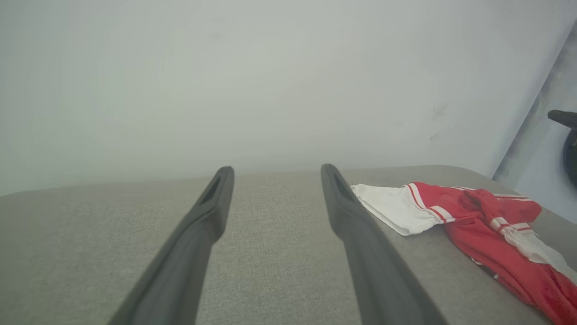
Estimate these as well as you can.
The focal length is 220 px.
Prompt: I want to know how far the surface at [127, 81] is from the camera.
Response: Close to 45.4 centimeters.

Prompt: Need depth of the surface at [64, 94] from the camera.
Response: It's 42.9 centimeters away.

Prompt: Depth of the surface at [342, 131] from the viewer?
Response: Looks like 66.1 centimeters.

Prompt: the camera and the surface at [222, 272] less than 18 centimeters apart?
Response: no

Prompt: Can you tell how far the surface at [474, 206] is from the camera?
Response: Looks like 30.7 centimeters.

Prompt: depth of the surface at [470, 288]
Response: The surface at [470, 288] sits about 24.6 centimeters away.

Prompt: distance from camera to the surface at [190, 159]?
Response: Estimated at 56.1 centimeters.

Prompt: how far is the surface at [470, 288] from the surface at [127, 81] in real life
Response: It comes to 66.4 centimeters.

